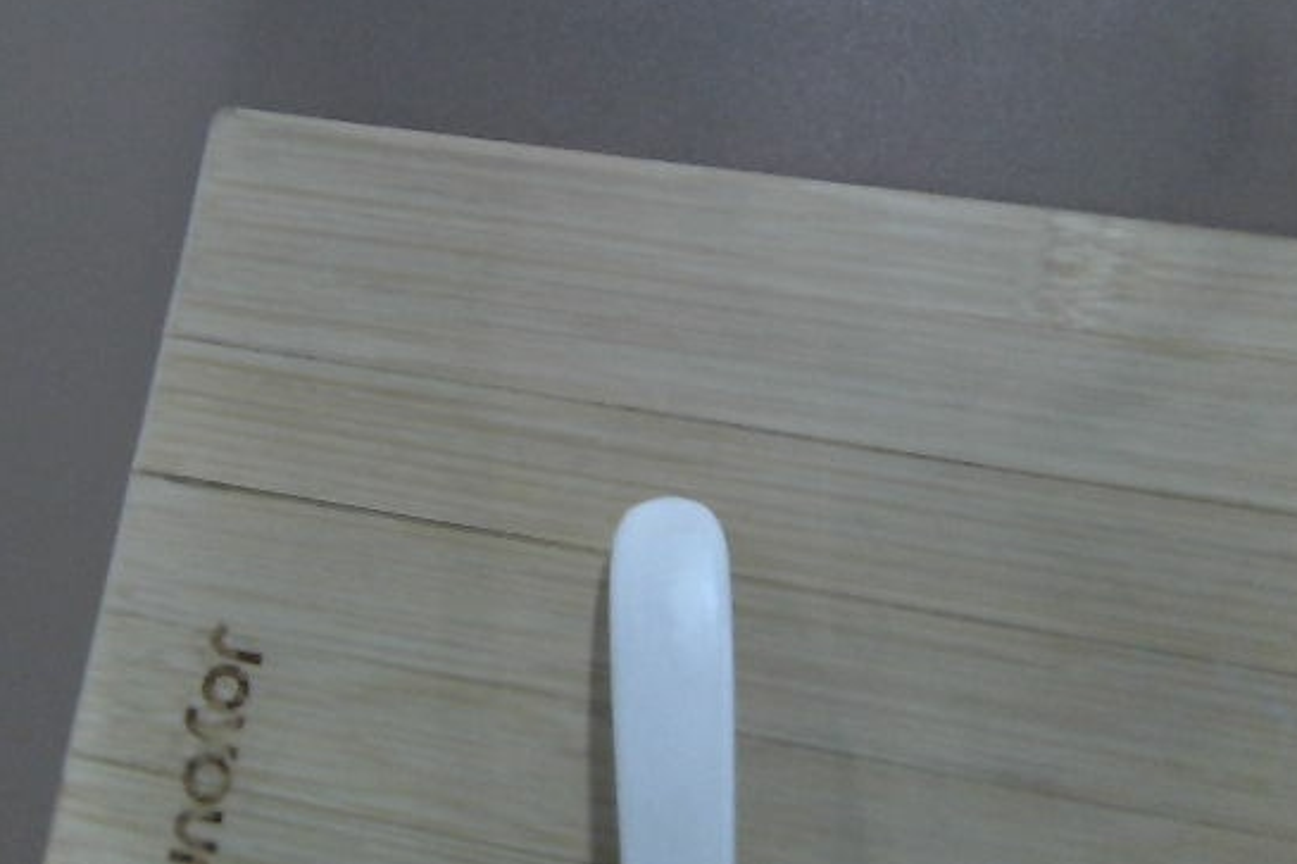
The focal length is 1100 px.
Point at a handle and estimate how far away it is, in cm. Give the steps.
Location: (672, 603)
Edge pixels: (615, 720), (732, 716)
Apparent size = √((732 − 615)² + (720 − 716)²) = 117 px
Real size ≈ 1.6 cm
Depth = focal length × real size / apparent size = 1100 × 1.6 / 117 = 15.0 cm
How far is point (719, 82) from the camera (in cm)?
19.4
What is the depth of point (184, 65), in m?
0.21
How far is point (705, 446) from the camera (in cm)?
17.3
